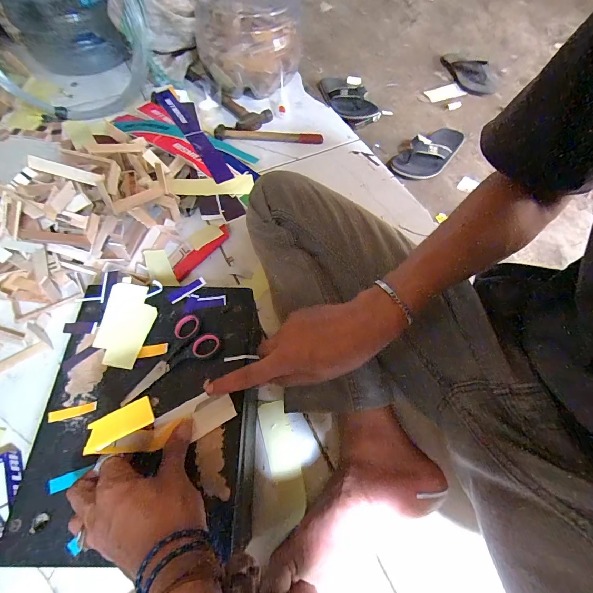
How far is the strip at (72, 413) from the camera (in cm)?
34.1
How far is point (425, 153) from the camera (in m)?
0.900
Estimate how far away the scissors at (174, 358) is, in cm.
36.7
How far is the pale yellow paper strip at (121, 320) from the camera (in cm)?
38.9
